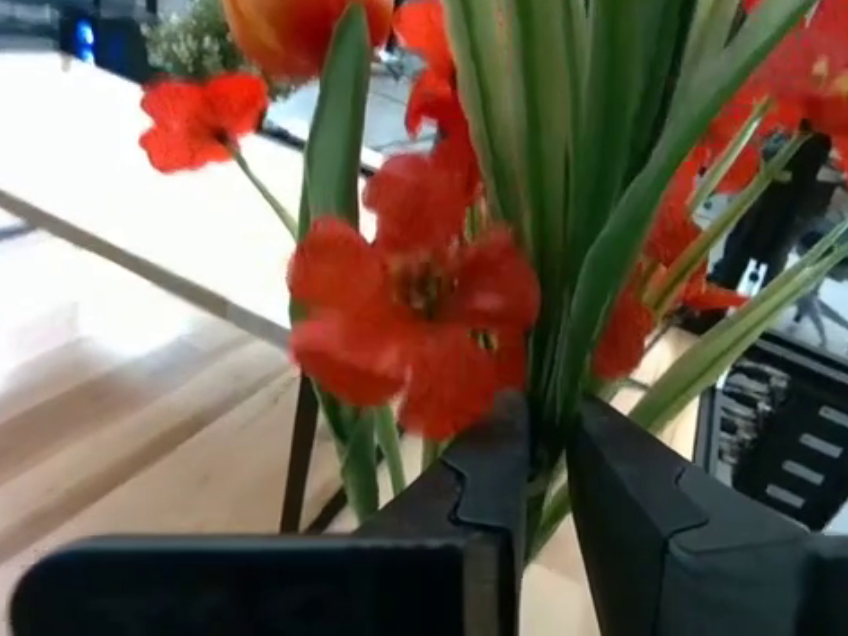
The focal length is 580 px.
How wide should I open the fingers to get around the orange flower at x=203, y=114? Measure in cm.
2.7
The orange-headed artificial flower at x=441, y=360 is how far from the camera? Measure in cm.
8.7
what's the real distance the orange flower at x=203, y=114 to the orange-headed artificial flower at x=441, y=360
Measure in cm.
10.8
